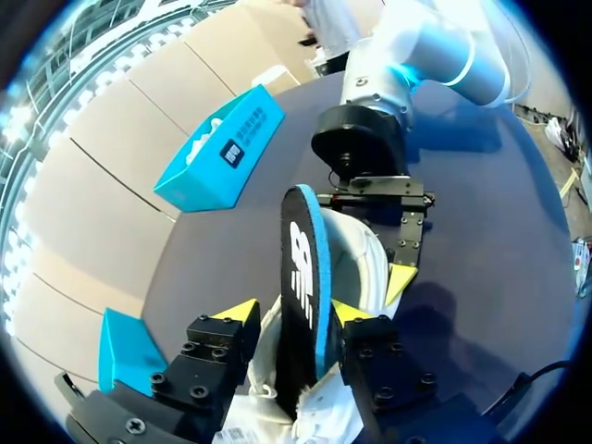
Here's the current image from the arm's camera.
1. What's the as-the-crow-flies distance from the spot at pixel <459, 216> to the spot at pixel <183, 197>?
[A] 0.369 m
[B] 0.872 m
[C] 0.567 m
[C]
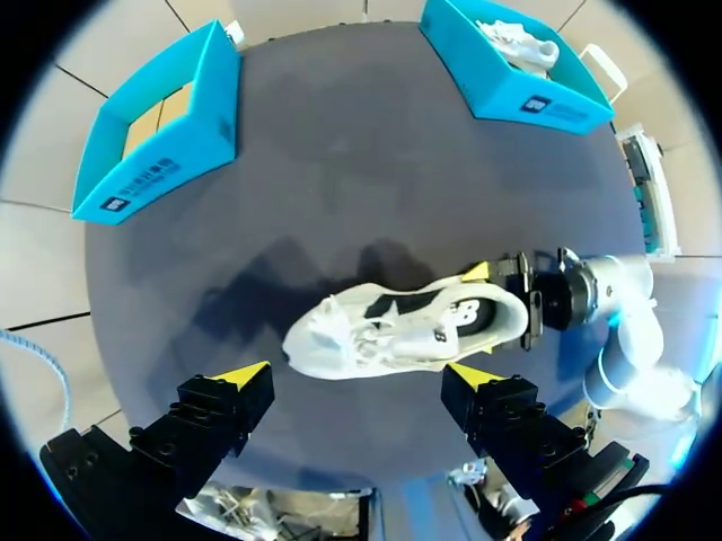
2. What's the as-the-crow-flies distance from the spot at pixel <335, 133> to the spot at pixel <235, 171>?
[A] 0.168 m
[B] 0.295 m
[A]
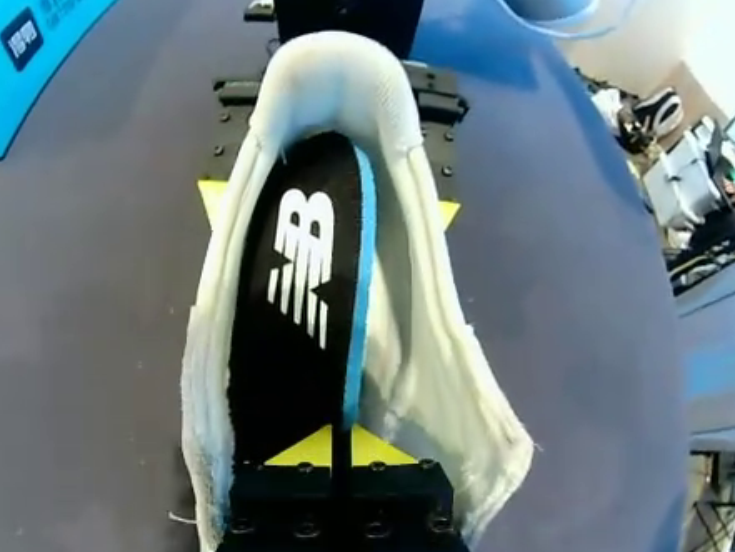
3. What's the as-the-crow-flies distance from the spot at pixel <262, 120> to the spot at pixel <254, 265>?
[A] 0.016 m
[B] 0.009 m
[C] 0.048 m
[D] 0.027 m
[C]
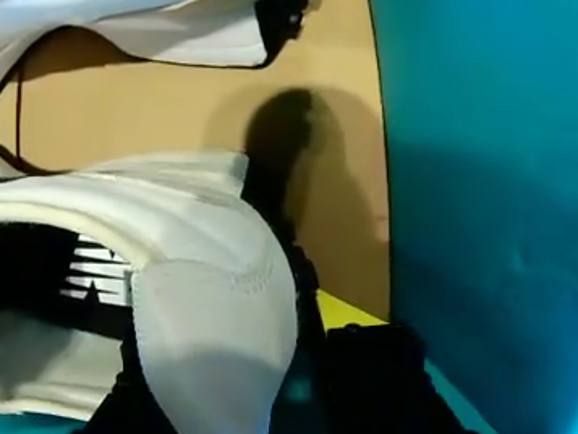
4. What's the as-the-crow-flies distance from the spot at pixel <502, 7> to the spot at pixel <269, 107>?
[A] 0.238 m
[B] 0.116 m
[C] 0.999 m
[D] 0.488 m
[B]
